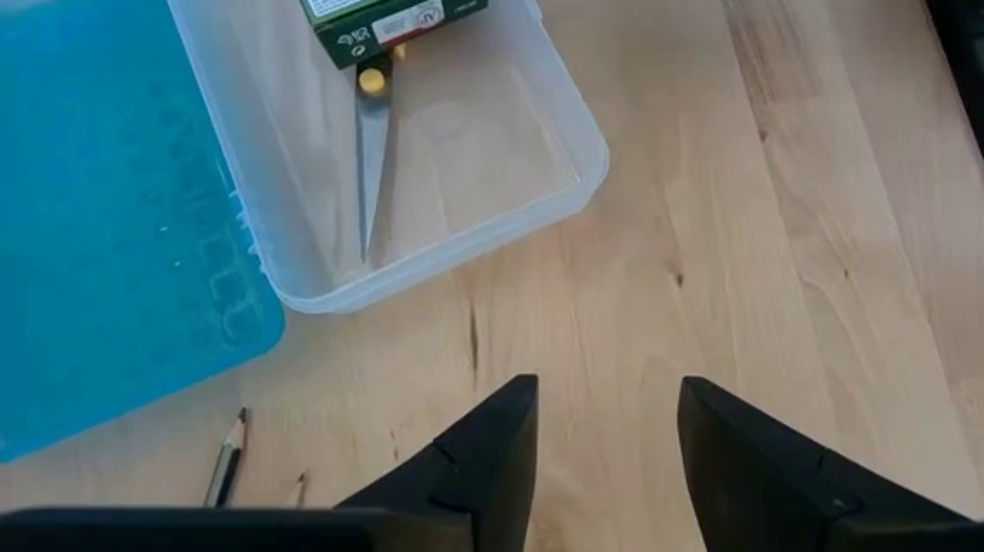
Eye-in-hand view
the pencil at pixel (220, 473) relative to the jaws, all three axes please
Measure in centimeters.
left by 14.3 centimetres / down by 8.0 centimetres / forward by 8.5 centimetres
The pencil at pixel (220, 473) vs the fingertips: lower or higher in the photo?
lower
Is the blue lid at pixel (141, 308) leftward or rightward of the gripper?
left
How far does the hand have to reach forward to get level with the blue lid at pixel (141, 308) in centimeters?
approx. 11.5 centimetres
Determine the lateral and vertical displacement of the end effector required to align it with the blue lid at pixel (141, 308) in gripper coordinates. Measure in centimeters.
left by 18.1 centimetres / down by 2.2 centimetres
